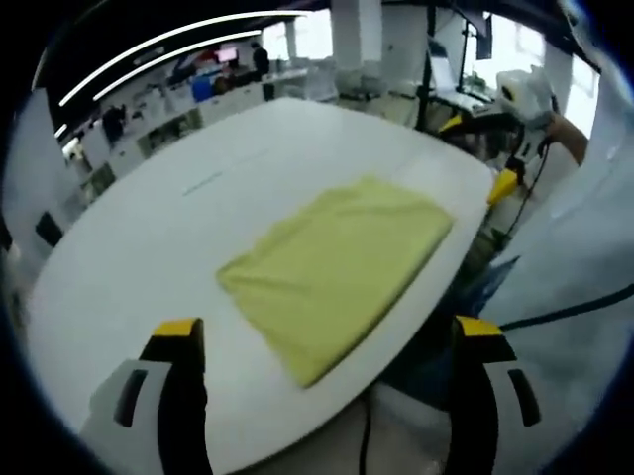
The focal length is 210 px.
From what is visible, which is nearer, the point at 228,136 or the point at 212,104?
the point at 228,136

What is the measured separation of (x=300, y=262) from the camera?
313 mm

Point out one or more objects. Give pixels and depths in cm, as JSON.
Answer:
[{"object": "yellow-green garment", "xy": [336, 267], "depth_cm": 30.4}, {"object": "white table", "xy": [150, 257], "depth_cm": 32.8}]

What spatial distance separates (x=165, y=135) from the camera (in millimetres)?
3032

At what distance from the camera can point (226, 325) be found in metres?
0.25

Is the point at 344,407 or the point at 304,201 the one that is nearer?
the point at 344,407

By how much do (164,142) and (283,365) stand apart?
4.70 m

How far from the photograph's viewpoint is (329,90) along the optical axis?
2.09 meters

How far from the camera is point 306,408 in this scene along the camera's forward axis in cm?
17.6

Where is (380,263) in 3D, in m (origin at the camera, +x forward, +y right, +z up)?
(0.305, 0.081, -0.049)

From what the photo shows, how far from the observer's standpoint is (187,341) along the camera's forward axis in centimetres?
6.6

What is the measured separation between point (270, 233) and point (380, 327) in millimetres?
229

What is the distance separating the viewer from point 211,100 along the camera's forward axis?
5.560ft

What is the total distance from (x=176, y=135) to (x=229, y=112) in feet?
7.64

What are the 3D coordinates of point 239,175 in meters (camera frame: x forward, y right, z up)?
(0.493, -0.223, 0.142)

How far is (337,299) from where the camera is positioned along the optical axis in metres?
0.27

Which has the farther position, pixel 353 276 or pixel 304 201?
pixel 304 201

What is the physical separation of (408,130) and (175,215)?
77.4 centimetres
